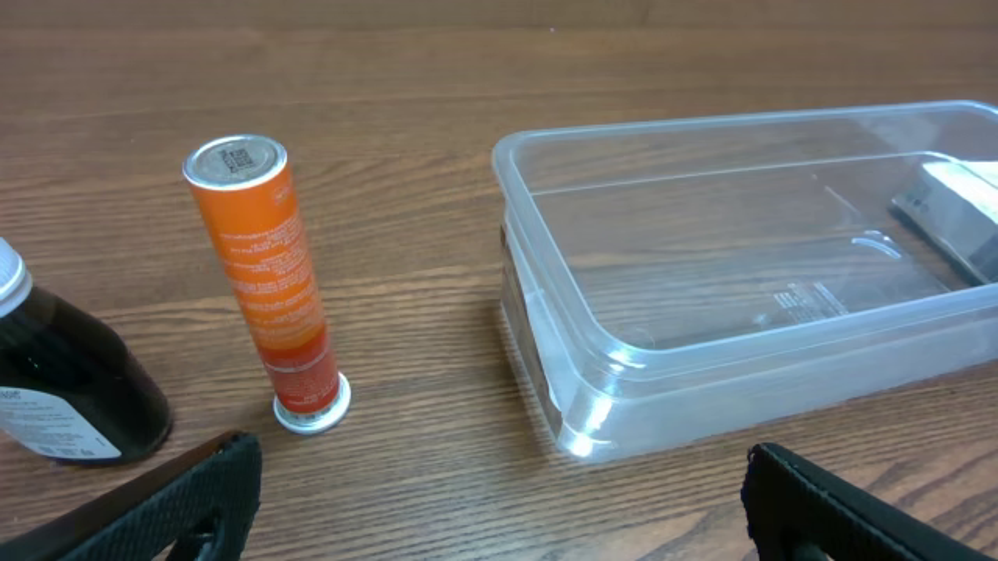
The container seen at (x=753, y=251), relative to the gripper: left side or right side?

right

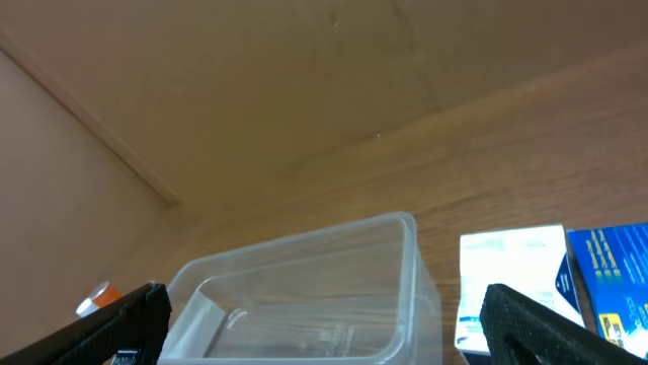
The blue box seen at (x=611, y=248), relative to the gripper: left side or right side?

right

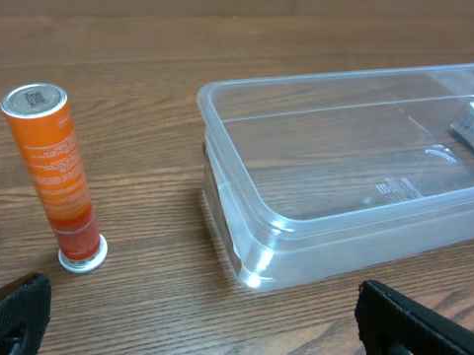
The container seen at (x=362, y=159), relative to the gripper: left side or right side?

right

